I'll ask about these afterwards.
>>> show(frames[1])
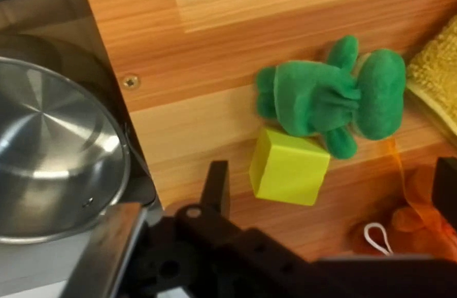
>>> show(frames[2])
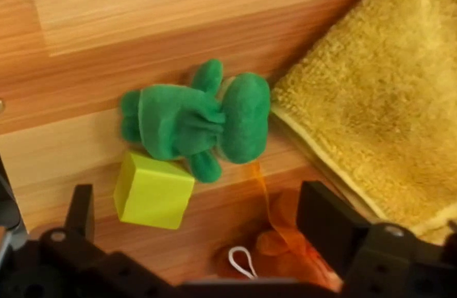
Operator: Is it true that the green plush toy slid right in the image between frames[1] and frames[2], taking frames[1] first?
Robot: No.
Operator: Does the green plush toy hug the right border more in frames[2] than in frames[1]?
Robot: No.
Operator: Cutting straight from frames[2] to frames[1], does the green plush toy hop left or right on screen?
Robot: Right.
